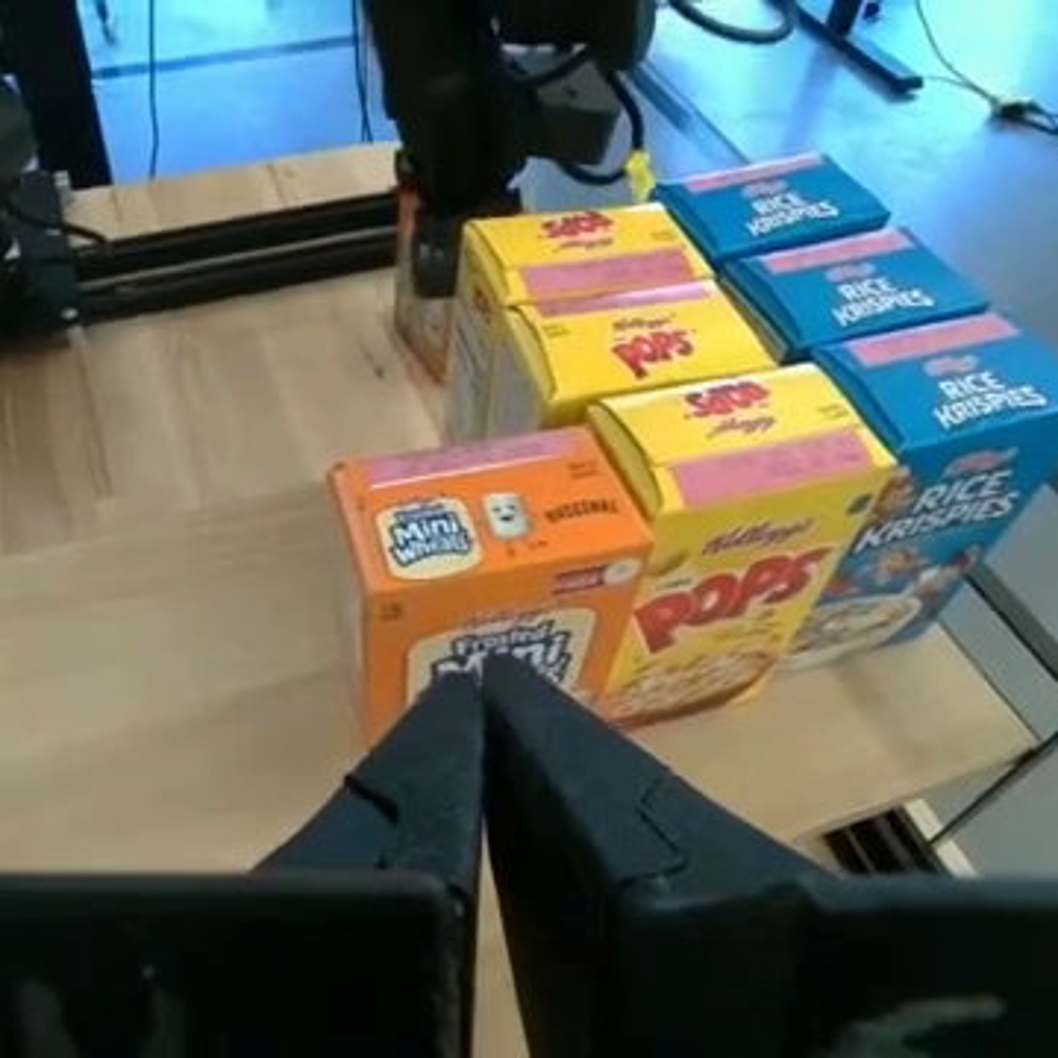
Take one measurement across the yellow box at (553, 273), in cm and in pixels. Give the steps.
Real size: about 8.3 cm
Endpoints: (452, 344), (655, 204)
Apparent size = sqrt((655 - 452)^2 + (344 - 204)^2) = 247 px
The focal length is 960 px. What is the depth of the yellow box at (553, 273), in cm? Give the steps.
Depth = focal length * real size / apparent size = 960 * 8.3 / 247 = 32.3 cm
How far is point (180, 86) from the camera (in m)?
2.717
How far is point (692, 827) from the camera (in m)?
0.066
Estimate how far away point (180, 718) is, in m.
0.331
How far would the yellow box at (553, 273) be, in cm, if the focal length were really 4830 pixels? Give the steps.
Depth = focal length * real size / apparent size = 4830 * 8.3 / 247 = 162.3 cm
